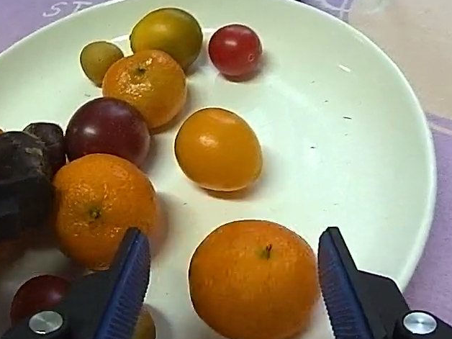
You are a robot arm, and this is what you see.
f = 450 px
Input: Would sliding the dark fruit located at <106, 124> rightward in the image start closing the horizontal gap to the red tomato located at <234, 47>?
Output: yes
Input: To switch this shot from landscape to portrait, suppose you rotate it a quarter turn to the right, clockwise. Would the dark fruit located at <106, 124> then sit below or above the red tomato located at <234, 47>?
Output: above
